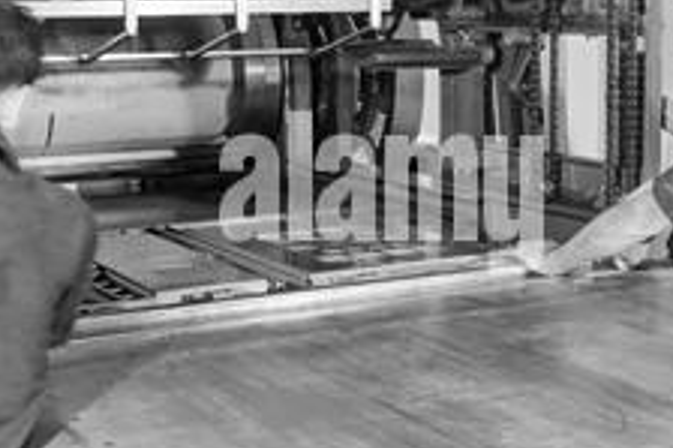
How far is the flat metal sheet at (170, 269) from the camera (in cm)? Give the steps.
Edges: (92, 282), (270, 282)
Real size ~ 32.2 cm
Size in pixels = 270 - 92 = 178 px
Focal length ~ 1370 px
Distance from the camera = focal length * real size / size in pixels = 1370 * 32.2 / 178 = 247.8 cm
